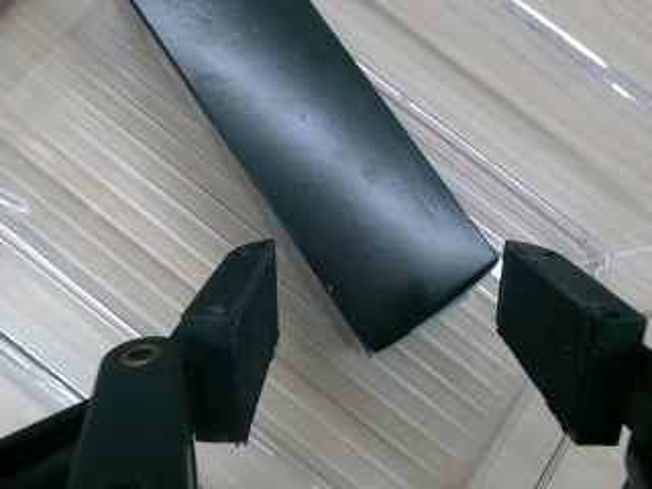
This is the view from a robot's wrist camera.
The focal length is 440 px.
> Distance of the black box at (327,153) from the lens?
approx. 5.2 inches
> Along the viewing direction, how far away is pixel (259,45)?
approx. 5.4 inches
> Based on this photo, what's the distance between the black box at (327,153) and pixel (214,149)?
approx. 3.1 inches
